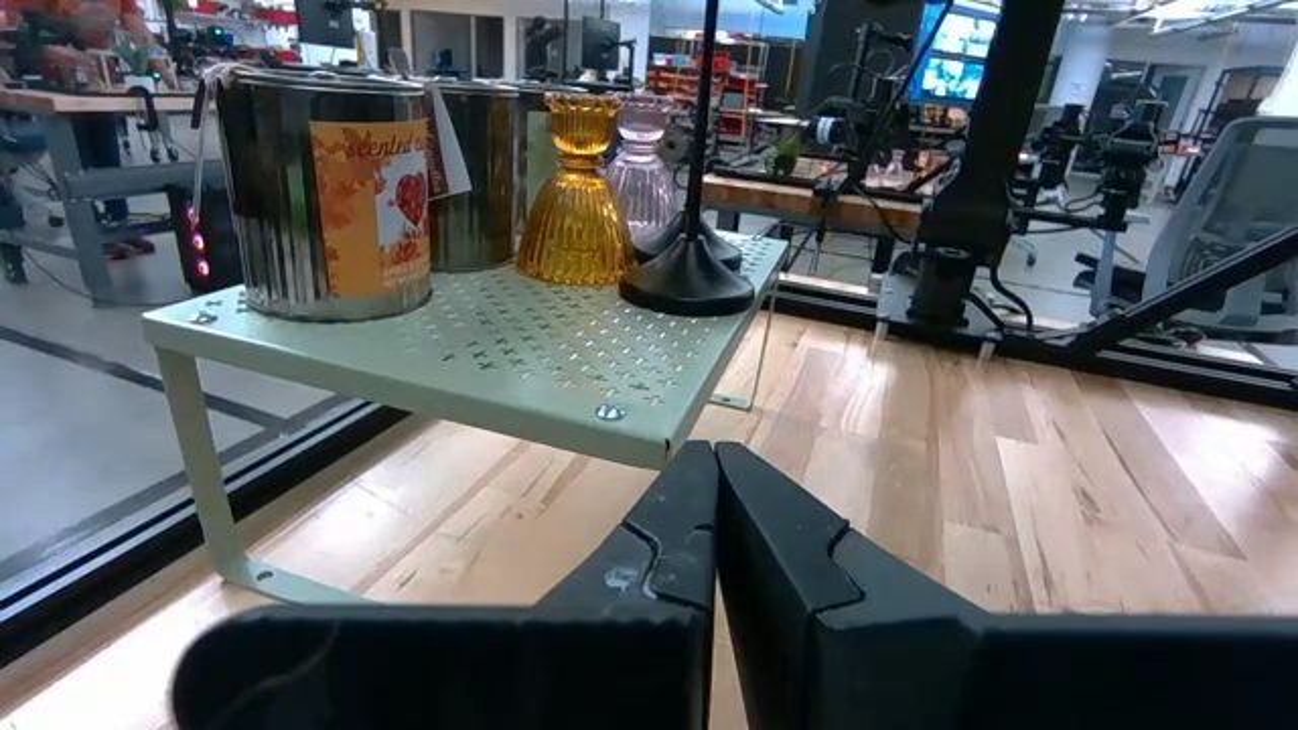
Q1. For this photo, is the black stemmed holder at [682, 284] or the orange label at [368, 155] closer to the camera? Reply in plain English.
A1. Looking at the black stemmed holder at [682, 284] and the orange label at [368, 155], the camera sits closer to the orange label.

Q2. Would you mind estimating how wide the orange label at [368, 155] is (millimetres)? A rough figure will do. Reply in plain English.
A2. The width across the orange label at [368, 155] works out to 43 mm.

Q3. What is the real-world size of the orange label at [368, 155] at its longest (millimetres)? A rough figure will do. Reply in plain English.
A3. At full length, the orange label at [368, 155] measures close to 65 mm.

